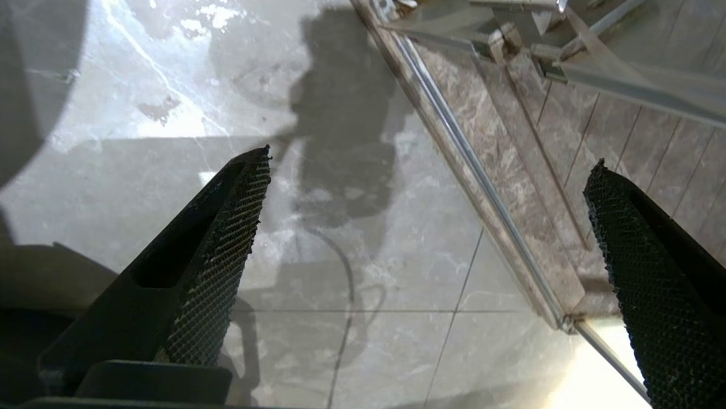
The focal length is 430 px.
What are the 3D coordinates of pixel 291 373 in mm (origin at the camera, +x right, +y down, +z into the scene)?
(-107, 255, 660)

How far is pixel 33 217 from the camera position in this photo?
484 mm

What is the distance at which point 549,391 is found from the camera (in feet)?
2.71

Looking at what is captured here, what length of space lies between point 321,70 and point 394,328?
15.91 inches

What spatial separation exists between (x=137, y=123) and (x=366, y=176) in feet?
0.87

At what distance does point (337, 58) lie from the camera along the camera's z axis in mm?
489

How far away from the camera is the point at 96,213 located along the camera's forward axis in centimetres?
49.7

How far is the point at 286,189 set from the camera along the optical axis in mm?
540

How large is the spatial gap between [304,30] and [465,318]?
1.648ft

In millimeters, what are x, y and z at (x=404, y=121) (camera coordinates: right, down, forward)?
(53, -106, 540)

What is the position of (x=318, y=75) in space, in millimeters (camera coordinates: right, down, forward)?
(-50, -148, 492)

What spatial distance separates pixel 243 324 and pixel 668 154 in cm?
68.6

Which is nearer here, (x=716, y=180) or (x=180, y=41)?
(x=180, y=41)

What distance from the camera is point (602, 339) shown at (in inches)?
25.56

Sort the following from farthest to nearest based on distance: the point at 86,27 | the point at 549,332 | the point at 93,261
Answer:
the point at 549,332 > the point at 93,261 > the point at 86,27

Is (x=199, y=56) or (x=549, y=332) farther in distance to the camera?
(x=549, y=332)

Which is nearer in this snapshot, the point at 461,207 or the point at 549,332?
the point at 461,207

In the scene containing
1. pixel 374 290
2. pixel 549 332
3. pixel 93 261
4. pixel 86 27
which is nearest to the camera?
pixel 86 27

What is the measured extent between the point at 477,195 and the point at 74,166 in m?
0.47

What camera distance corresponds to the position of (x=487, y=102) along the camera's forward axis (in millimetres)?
513

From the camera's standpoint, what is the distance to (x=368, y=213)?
0.58m

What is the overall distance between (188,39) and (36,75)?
0.473ft

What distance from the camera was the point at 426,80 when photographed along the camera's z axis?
0.48 meters
